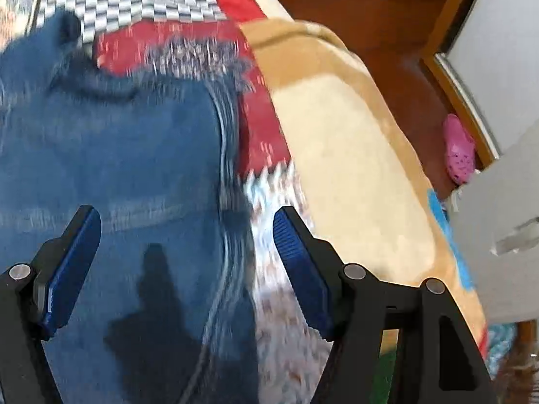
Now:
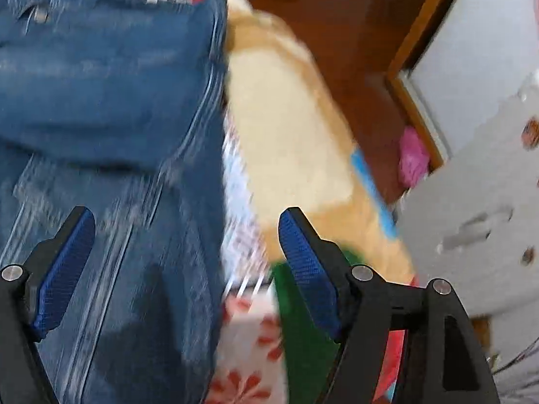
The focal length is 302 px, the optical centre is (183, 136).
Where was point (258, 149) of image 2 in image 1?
[334, 222]
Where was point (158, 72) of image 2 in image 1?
[198, 131]
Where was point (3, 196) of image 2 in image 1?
hidden
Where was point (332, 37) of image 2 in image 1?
[361, 22]
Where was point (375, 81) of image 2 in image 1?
[410, 64]
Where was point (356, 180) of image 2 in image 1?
[436, 229]
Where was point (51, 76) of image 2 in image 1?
[60, 138]
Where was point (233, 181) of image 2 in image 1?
hidden
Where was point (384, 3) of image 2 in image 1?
out of view
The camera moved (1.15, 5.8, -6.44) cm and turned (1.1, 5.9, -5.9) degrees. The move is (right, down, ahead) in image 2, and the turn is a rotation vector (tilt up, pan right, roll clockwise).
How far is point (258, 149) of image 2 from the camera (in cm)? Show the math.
Same point in image 1: (334, 222)
Lens distortion: too large to triangulate
Estimated depth ≈ 24.6 cm
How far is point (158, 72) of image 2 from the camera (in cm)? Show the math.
Same point in image 1: (198, 131)
Lens distortion: small
Without the rotation = (198, 131) rotated by (-1.1, -5.9, 5.9) degrees = (167, 137)
Disparity in y = 137 - 72 = 65 px
Pixels from centre = 137 - 136 = 1 px
Depth = (focal length × move down - pixels from centre × move ahead) / disparity = (302 × 5.8 - 1 × (-6.44)) / 65 = (1751.6 - (-6.44)) / 65 = 1758.04 / 65 = 27.0 cm
